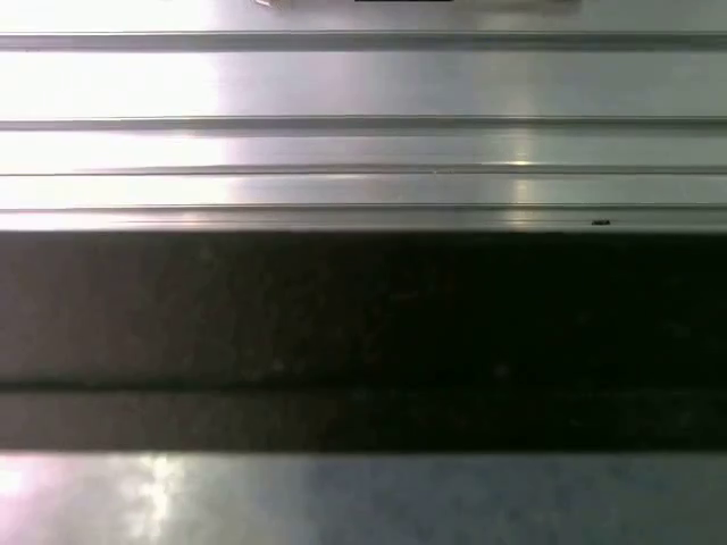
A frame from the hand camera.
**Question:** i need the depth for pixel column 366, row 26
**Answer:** 202 millimetres

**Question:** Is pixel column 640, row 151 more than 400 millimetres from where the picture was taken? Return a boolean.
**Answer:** False

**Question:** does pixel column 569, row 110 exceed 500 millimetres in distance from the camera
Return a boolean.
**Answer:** False

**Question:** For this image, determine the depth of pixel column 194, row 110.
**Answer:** 203 millimetres

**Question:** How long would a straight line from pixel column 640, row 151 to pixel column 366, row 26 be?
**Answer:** 137 millimetres

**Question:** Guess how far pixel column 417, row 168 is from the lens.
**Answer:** 205 millimetres

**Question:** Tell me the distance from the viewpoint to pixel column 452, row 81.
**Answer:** 202 millimetres

